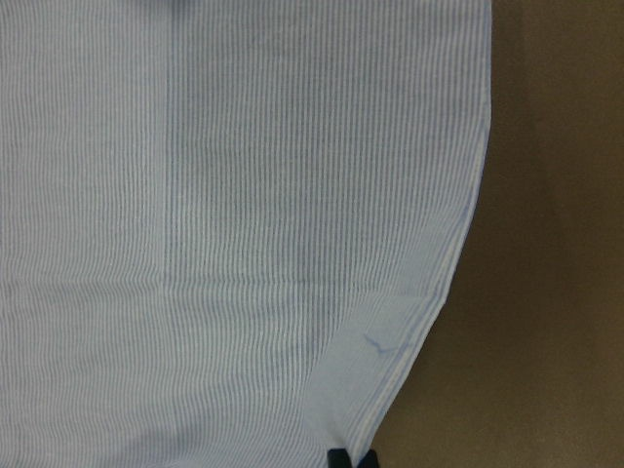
### Checking: how far is the spot at <354, 426> from my camera right now? In cm, please. Digits only.
16

### Camera distance of the spot at <565, 378>? In cm, please. Digits only.
20

### Is the camera more than 30 cm away from the spot at <398, 316>? (yes/no)
No.

### Estimate depth: the spot at <392, 142>. In cm, please. Digits only.
21

### Roughly how far is the spot at <231, 410> from the spot at <354, 426> in the actual scene? In cm, please. Digits only.
10

